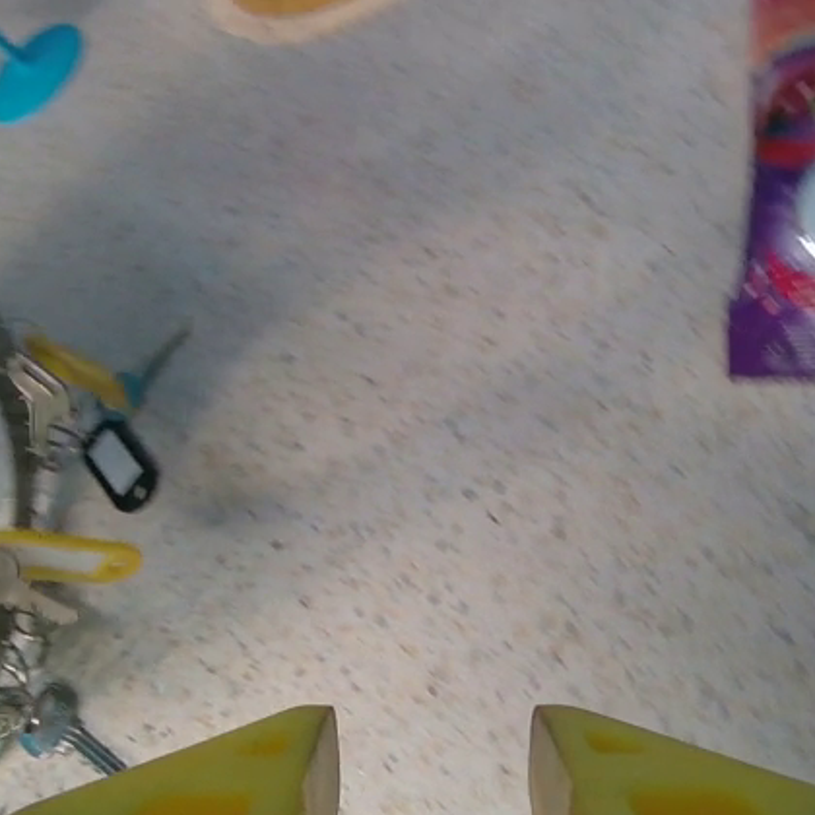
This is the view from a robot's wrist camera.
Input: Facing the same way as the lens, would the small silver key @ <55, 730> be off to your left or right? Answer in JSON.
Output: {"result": "left"}
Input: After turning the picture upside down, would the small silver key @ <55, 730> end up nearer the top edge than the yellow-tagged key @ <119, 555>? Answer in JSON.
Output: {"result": "yes"}
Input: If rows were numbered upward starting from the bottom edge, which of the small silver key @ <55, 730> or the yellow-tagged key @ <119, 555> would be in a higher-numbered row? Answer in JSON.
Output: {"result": "the yellow-tagged key"}
